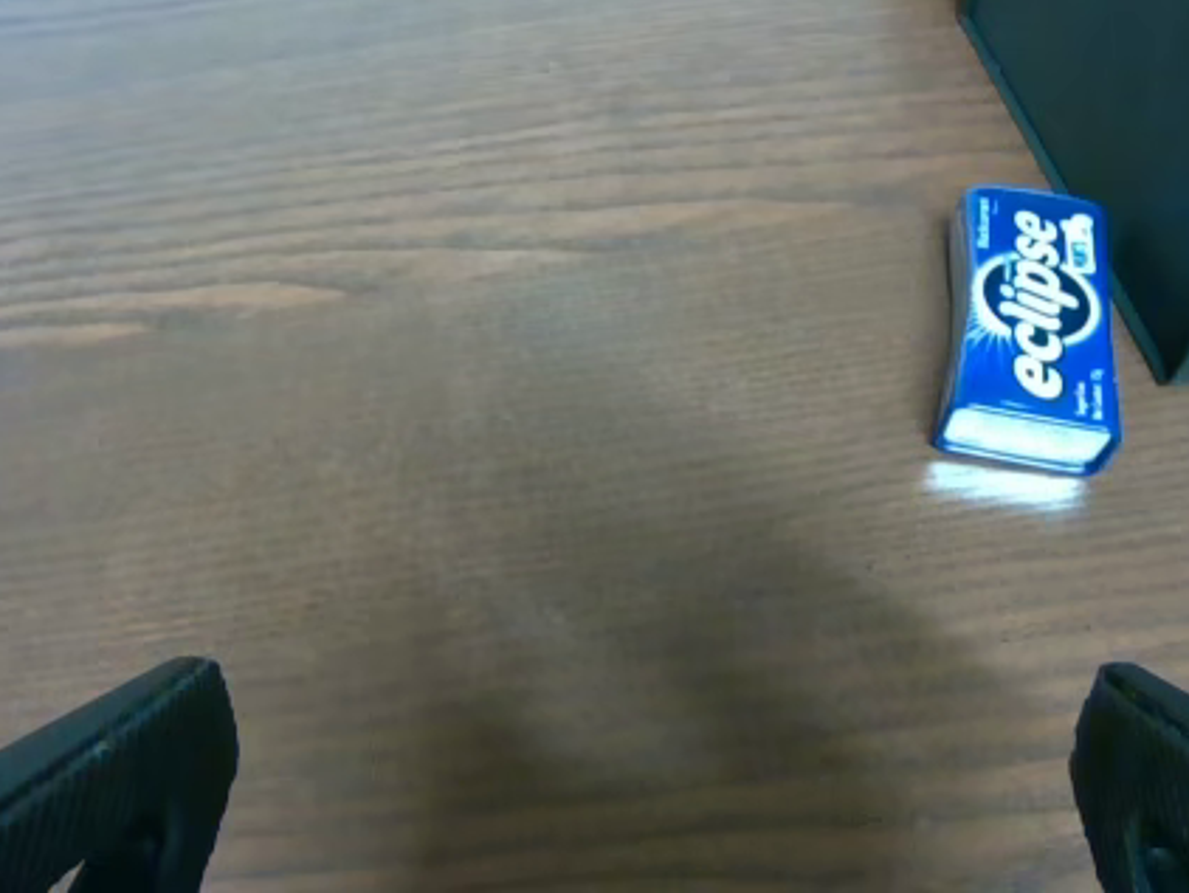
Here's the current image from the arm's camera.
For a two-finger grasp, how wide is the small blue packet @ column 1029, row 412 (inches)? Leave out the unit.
1.5

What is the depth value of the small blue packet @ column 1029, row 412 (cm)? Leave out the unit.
21.0

